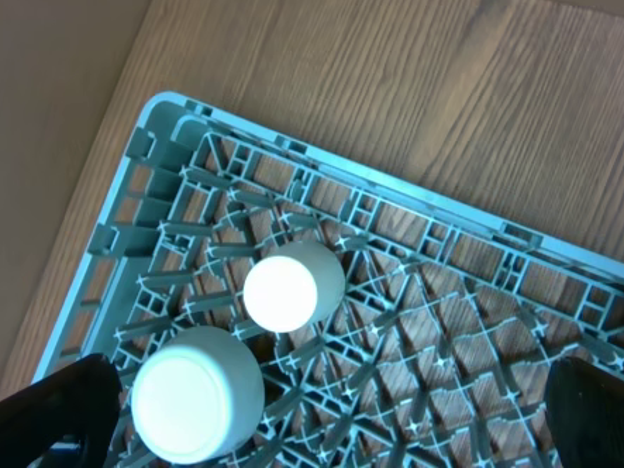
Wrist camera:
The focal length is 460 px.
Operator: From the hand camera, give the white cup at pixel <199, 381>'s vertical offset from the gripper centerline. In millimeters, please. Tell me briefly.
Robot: Jog 216 mm down.
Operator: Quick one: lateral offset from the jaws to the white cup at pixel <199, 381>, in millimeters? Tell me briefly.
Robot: I'd say 112 mm to the left.
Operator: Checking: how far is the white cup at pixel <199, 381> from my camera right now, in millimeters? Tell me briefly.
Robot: About 382 mm.
